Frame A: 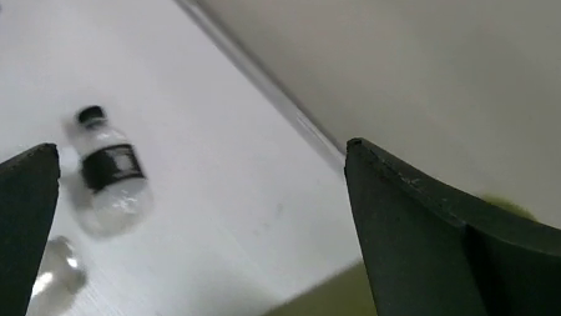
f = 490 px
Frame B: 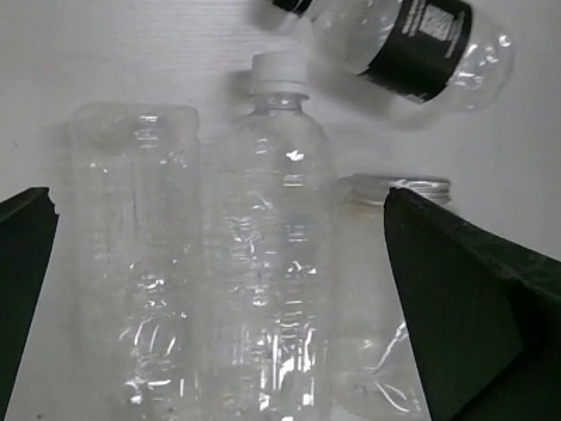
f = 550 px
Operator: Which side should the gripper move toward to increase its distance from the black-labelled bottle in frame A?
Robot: right
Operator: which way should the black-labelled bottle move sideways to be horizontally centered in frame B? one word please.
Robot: left
